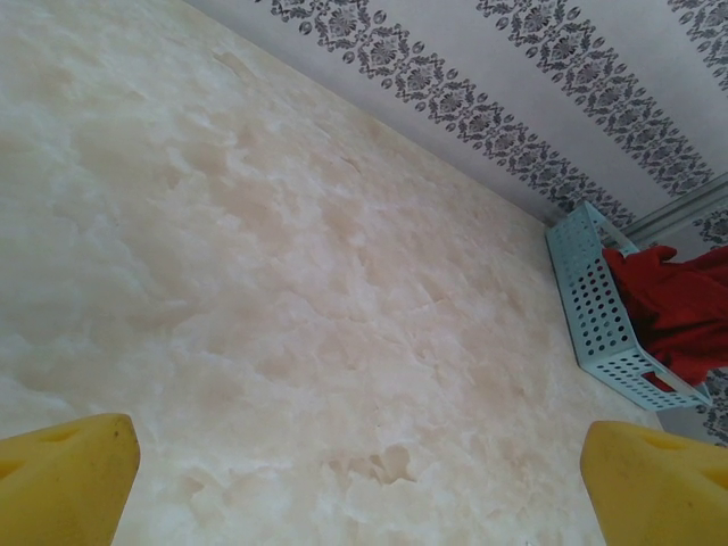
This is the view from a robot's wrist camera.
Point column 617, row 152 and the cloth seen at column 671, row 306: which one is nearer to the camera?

The cloth seen at column 671, row 306.

